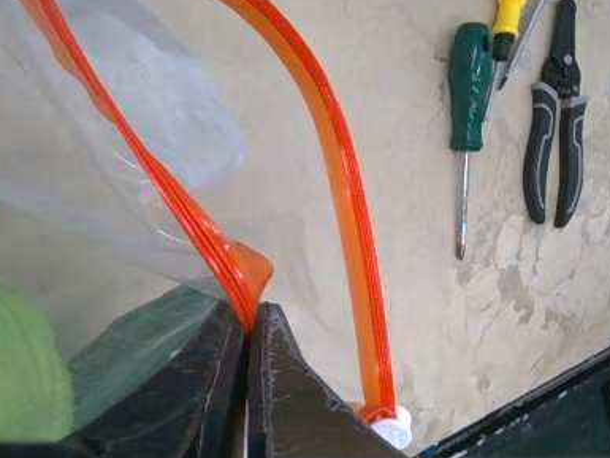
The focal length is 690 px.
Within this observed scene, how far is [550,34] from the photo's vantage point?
524 millimetres

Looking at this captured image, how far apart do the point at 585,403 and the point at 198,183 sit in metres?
0.36

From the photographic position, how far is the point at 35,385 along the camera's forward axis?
8.87 inches

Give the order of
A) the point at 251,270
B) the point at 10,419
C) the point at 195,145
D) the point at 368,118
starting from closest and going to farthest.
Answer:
1. the point at 251,270
2. the point at 10,419
3. the point at 195,145
4. the point at 368,118

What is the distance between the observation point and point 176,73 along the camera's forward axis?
36.8 centimetres

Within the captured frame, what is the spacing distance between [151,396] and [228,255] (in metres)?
0.04

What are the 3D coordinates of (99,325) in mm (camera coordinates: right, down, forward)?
(-103, 48, 341)

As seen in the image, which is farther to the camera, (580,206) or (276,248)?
(580,206)

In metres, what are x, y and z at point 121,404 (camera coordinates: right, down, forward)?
(-0.024, 0.023, 0.088)

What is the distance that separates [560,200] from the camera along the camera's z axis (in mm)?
529

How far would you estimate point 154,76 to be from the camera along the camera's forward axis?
360 millimetres

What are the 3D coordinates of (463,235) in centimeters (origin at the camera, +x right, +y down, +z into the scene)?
(10.9, 0.4, 47.9)

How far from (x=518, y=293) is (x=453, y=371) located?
8.2 cm

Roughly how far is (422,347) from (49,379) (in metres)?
0.29

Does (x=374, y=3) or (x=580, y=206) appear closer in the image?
(x=374, y=3)

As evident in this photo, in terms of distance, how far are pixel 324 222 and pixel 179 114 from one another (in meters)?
0.11

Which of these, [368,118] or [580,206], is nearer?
[368,118]

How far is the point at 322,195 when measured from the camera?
0.42 metres

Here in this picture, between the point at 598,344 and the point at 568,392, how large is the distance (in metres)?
0.05

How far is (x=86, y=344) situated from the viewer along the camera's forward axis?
0.33m

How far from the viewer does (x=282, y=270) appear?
1.335ft

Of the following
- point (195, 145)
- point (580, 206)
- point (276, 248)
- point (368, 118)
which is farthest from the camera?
point (580, 206)

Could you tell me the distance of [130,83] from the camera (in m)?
0.35
